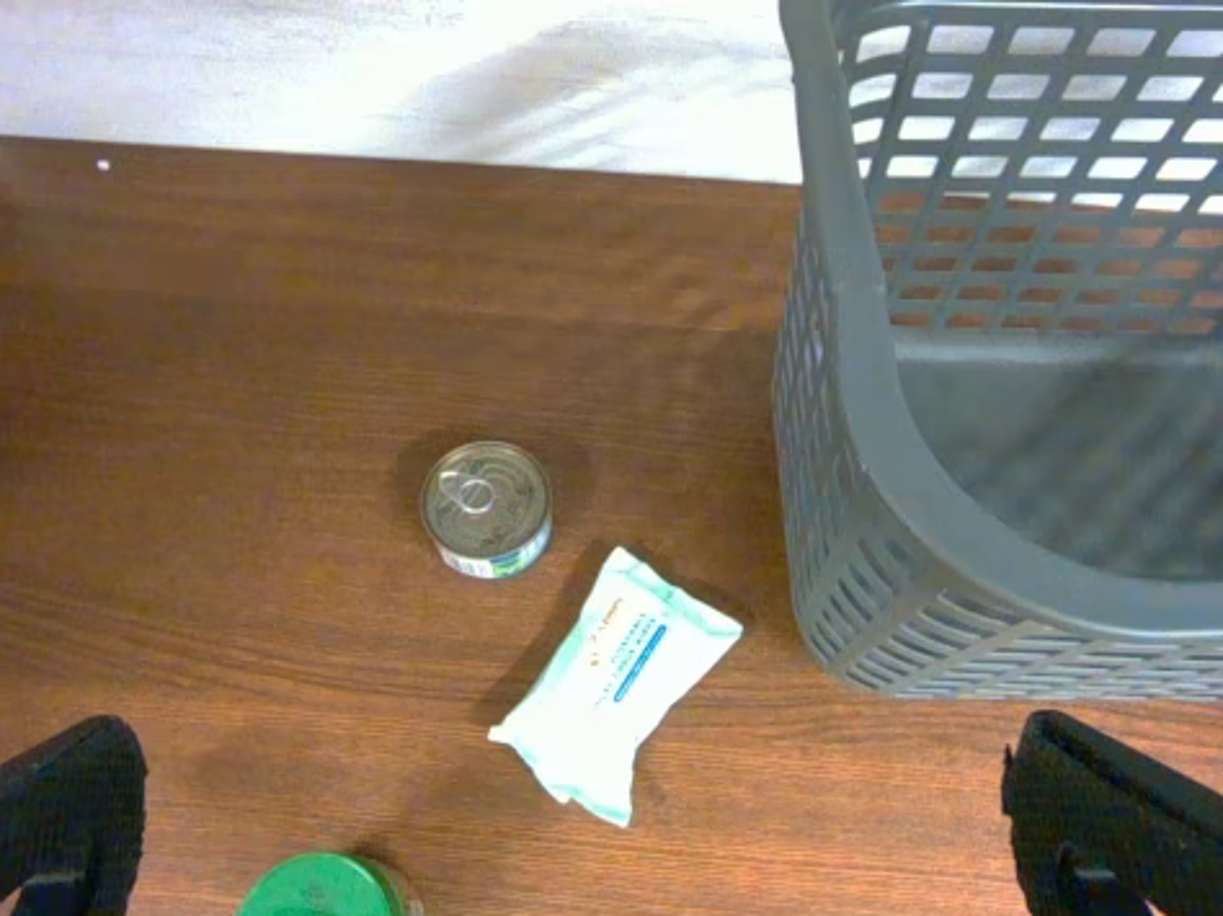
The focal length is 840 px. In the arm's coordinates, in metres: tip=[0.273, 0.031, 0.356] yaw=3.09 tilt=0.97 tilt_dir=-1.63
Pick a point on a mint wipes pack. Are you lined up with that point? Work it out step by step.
Mint wipes pack: at (646, 643)
Where the gripper would land if it went straight down: (590, 894)
Gap right in the image: about 0.028 m
Gap up in the image: about 0.121 m
Image right, in the arm's axes = (cos(yaw), sin(yaw)) = (cos(3.09), sin(3.09)) = (-0.999, 0.052)
Image up, in the arm's axes = (-sin(yaw), cos(yaw)) = (-0.052, -0.999)
Move = gap right * image right + gap up * image up = 0.028 * (-0.999, 0.052) + 0.121 * (-0.052, -0.999) = (-0.034, -0.119) m
Goal = tip + move = (0.273, 0.031) + (-0.034, -0.119) = (0.239, -0.088) m
Distance to move = sqrt((-0.034)^2 + (-0.119)^2) = 0.124 m
Lined up (within 0.02 m)? 0.124 >= 0.02, so no
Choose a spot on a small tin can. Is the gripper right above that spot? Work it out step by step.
Small tin can: at (486, 494)
Where the gripper would land if it went straight down: (590, 894)
Gap right in the image: about -0.064 m
Gap up in the image: about 0.206 m
Image right, in the arm's axes = (cos(yaw), sin(yaw)) = (cos(3.09), sin(3.09)) = (-0.999, 0.052)
Image up, in the arm's axes = (-sin(yaw), cos(yaw)) = (-0.052, -0.999)
Move = gap right * image right + gap up * image up = -0.064 * (-0.999, 0.052) + 0.206 * (-0.052, -0.999) = (0.053, -0.209) m
Goal = tip + move = (0.273, 0.031) + (0.053, -0.209) = (0.326, -0.178) m
Distance to move = sqrt(0.053^2 + (-0.209)^2) = 0.216 m
Lined up (within 0.02 m)? 0.216 >= 0.02, so no
